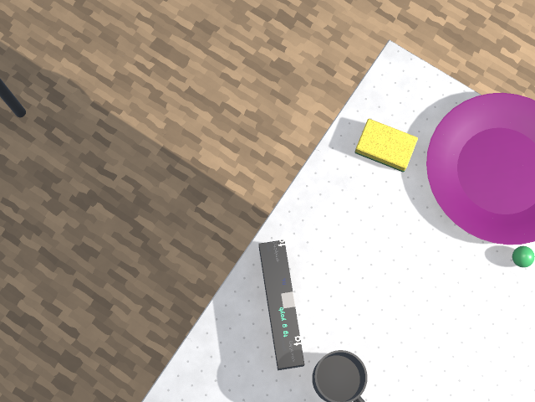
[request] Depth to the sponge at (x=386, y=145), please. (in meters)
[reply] About 1.37 meters.
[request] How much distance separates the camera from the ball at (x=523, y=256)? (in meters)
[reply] About 1.32 meters.
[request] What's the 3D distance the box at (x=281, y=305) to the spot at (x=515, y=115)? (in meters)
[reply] About 0.52 meters.
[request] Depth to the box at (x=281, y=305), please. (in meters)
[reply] About 1.28 meters.
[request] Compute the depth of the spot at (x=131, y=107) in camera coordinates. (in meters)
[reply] About 2.12 meters.
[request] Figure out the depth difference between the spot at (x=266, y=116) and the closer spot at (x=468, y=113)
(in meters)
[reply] About 0.72 meters.
